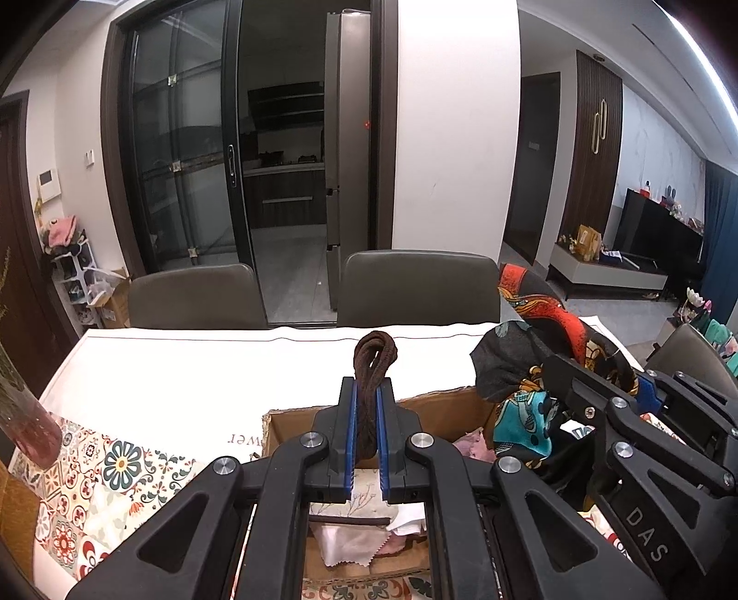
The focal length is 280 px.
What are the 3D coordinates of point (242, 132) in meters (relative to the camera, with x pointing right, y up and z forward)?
(-1.475, 2.176, 2.668)

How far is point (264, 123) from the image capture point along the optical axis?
2.633m

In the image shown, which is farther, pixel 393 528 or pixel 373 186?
pixel 373 186

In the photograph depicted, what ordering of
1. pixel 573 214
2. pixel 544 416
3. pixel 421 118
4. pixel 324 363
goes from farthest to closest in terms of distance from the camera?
pixel 573 214, pixel 421 118, pixel 324 363, pixel 544 416

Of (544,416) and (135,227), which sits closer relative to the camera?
(544,416)

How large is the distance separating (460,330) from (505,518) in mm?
535

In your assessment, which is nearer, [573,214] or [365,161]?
[365,161]

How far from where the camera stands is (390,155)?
1.089 metres

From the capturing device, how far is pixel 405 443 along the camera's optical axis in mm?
79

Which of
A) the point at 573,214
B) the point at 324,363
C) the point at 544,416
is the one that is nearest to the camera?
the point at 544,416

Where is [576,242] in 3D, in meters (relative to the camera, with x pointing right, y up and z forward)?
(1.871, 0.637, 1.946)

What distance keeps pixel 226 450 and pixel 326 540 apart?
0.678ft

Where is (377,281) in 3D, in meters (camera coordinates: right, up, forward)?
(0.024, 0.069, 0.605)

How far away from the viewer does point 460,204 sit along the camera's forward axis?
1.231m

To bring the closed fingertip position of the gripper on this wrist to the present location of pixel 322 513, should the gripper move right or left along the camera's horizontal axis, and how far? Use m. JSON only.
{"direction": "left", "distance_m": 0.041}

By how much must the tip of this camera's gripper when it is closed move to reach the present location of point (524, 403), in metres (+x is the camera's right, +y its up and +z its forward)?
(0.089, -0.015, 0.005)

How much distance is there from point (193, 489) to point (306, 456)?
0.110 ft

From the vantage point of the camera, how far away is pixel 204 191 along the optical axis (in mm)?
1215

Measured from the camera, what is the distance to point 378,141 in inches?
41.95

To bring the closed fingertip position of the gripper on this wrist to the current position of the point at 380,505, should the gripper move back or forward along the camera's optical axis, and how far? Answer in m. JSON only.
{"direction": "forward", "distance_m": 0.093}

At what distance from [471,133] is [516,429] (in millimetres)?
1308

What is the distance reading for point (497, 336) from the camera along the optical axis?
169mm

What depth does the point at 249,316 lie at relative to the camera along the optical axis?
0.578 meters

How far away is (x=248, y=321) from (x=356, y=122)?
3.749 feet

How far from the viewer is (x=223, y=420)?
376 millimetres

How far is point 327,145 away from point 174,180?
848 millimetres

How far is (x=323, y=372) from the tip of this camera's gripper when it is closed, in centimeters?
35.4
